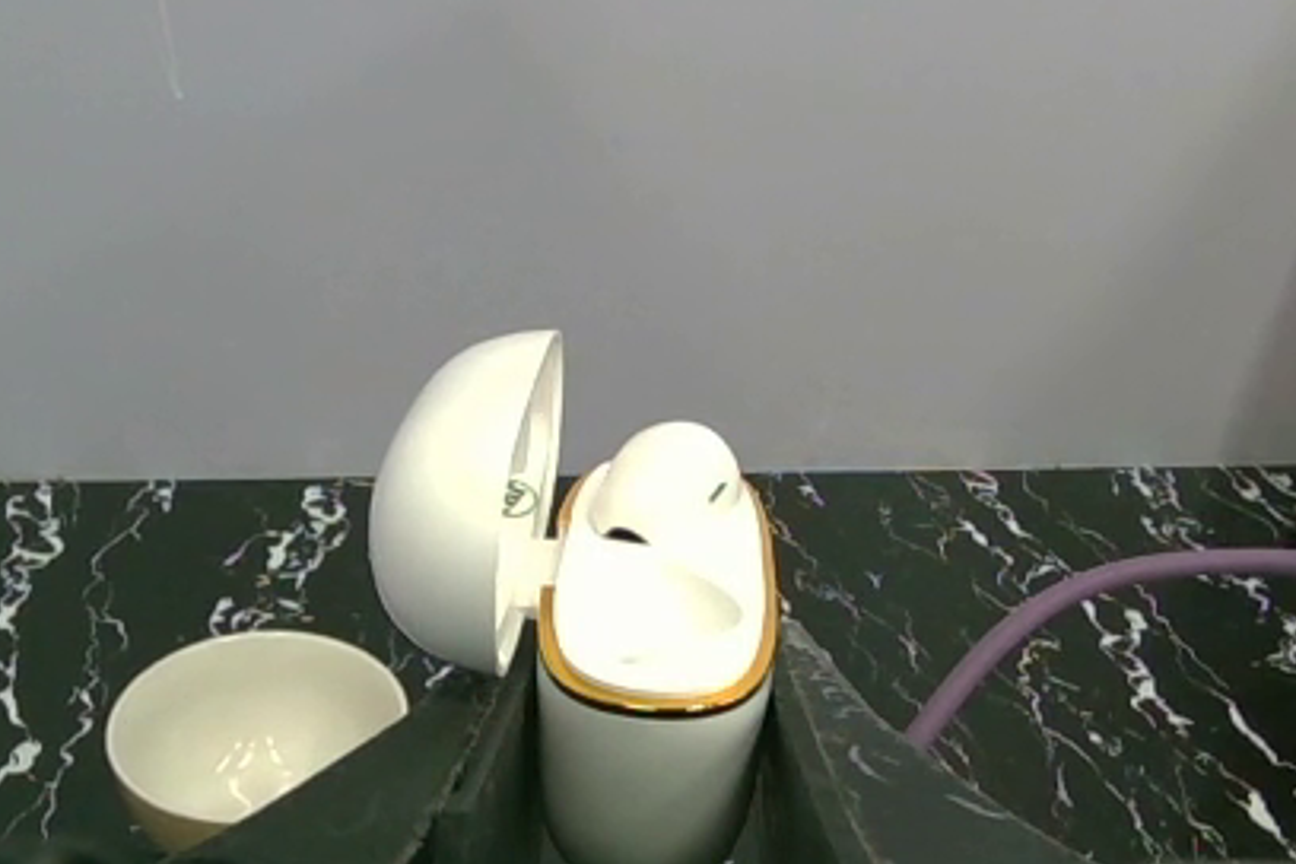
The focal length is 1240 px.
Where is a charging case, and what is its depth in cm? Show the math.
Position in the image: (655, 630)
Opposite edges: (440, 372), (748, 796)
Apparent span = √((748 - 440)² + (796 - 372)²) = 524 px
True span ≈ 5.1 cm
Distance = focal length · true span / apparent span = 1240 · 5.1 / 524 = 12.1 cm
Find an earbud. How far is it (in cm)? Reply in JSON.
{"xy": [671, 478], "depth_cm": 13.1}
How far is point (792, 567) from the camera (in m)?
0.755
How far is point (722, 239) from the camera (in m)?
0.760
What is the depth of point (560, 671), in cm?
11.1
